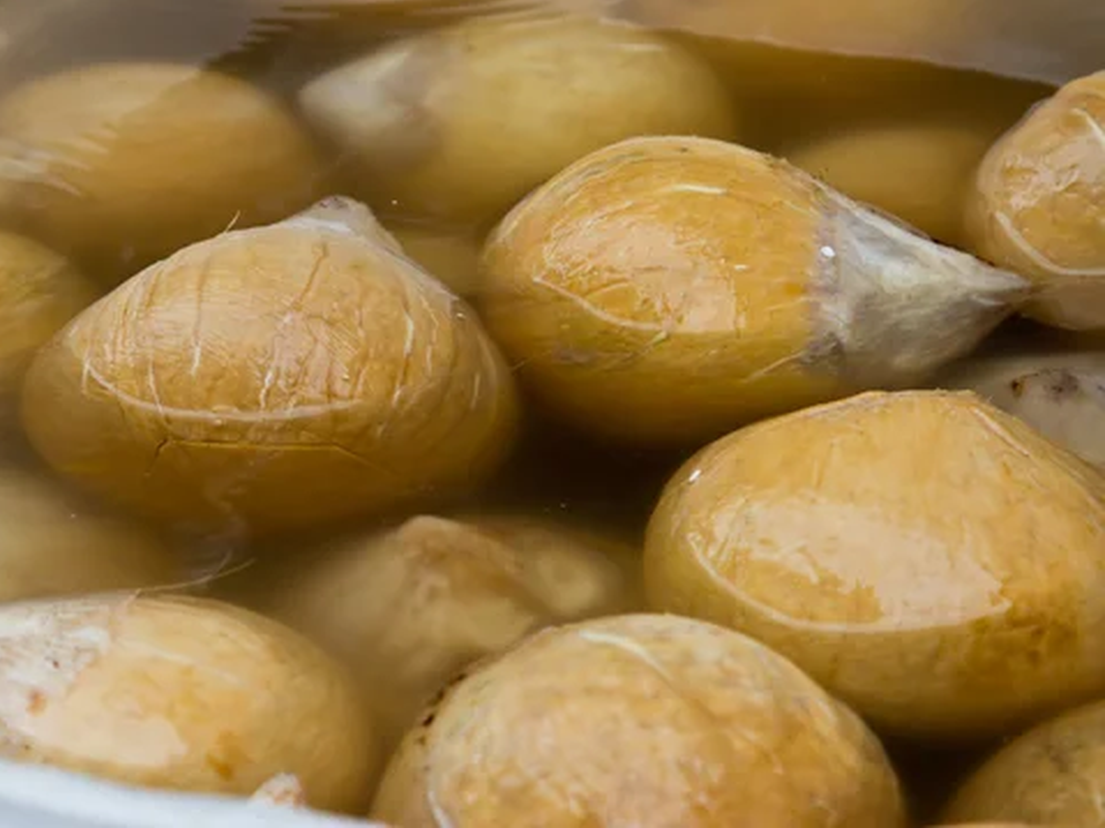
<question>Estimate the physical length of the peeled coconut near column 720, row 291 from the picture. (in centimetres) Digits only.</question>
<answer>15.1</answer>
<question>For a 6 cm opening, is the peeled coconut near column 720, row 291 narrow enough?</question>
<answer>No</answer>
<question>Estimate how far from the lens the peeled coconut near column 720, row 291 is. (in centimetres) Digits only.</question>
<answer>60.7</answer>
<question>Estimate how far from the lens the coconut near column 123, row 690 is. (in centimetres) Digits only.</question>
<answer>51.5</answer>
